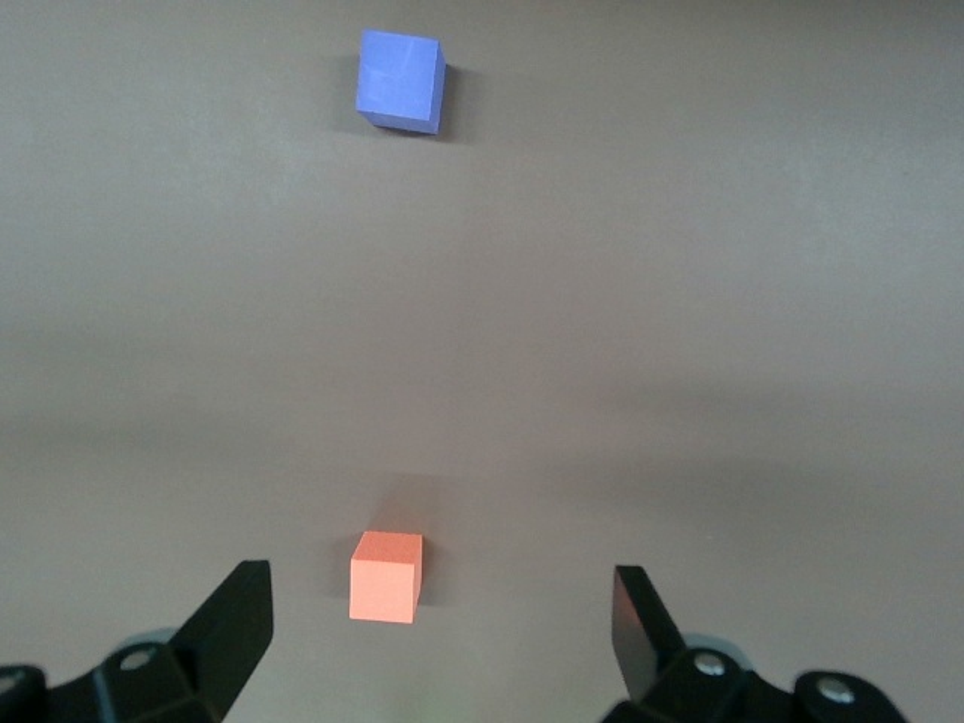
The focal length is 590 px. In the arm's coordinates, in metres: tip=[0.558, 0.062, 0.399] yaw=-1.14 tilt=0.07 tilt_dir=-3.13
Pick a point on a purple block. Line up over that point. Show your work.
Purple block: at (399, 83)
Going straight down, the gripper lands at: (482, 350)
Error right in the picture: about -0.061 m
Error up in the picture: about 0.223 m
Picture right, in the arm's axes = (cos(yaw), sin(yaw)) = (cos(-1.14), sin(-1.14)) = (0.418, -0.909)
Picture up, in the arm's axes = (-sin(yaw), cos(yaw)) = (0.909, 0.418)
Move = error right * picture right + error up * picture up = -0.061 * (0.418, -0.909) + 0.223 * (0.909, 0.418) = (0.177, 0.149) m
Target = tip + move = (0.558, 0.062) + (0.177, 0.149) = (0.735, 0.211) m
Distance to move = sqrt(0.177^2 + 0.149^2) = 0.231 m
Already lined up (within 0.02 m)? 0.231 >= 0.02, so no
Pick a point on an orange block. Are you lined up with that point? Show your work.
Orange block: at (384, 576)
Going straight down, the gripper lands at: (482, 350)
Error right in the picture: about -0.093 m
Error up in the picture: about -0.204 m
Picture right, in the arm's axes = (cos(yaw), sin(yaw)) = (cos(-1.14), sin(-1.14)) = (0.418, -0.909)
Picture up, in the arm's axes = (-sin(yaw), cos(yaw)) = (0.909, 0.418)
Move = error right * picture right + error up * picture up = -0.093 * (0.418, -0.909) + (-0.204) * (0.909, 0.418) = (-0.224, -0.001) m
Target = tip + move = (0.558, 0.062) + (-0.224, -0.001) = (0.334, 0.061) m
Distance to move = sqrt((-0.224)^2 + (-0.001)^2) = 0.224 m
Lined up (within 0.02 m)? 0.224 >= 0.02, so no
